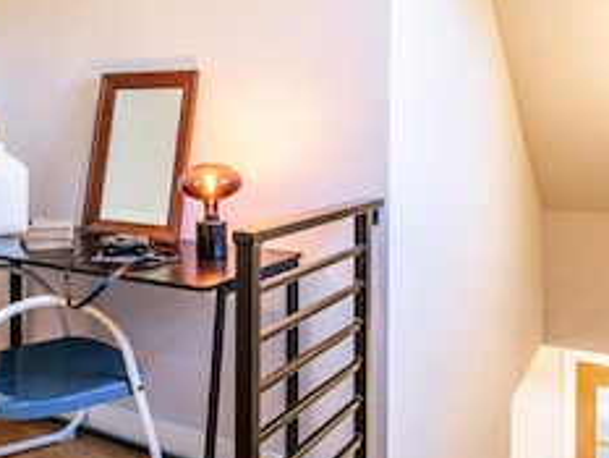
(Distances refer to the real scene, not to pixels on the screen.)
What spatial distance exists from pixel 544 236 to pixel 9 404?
358 centimetres

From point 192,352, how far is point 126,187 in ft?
1.97

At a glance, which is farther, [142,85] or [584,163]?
[584,163]

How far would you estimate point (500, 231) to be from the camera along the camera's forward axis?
3.44m

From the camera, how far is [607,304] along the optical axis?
452 centimetres

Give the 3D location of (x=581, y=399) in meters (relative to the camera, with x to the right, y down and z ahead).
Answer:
(2.02, 1.22, 5.80)

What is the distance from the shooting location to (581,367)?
5.76 metres

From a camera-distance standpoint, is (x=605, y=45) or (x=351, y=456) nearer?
(x=351, y=456)

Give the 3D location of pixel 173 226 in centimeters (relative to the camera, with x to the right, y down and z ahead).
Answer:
(-44, -2, 227)

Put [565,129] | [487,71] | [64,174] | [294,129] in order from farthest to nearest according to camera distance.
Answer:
[565,129] → [487,71] → [64,174] → [294,129]

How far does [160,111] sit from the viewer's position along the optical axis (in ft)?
7.55

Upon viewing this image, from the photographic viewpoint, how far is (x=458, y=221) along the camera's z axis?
2.74 m

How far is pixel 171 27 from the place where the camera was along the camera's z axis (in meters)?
2.27

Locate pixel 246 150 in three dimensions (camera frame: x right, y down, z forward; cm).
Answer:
(-19, -26, 222)

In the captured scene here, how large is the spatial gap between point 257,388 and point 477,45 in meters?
1.93

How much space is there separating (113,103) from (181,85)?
0.30 m

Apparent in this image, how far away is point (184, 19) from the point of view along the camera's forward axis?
2248 millimetres

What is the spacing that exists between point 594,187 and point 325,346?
2955 millimetres

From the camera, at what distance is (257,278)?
4.58ft

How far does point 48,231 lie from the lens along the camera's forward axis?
225 cm

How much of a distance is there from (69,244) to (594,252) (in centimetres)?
337

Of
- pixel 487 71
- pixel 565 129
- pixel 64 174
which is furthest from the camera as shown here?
pixel 565 129

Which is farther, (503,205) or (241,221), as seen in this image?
(503,205)
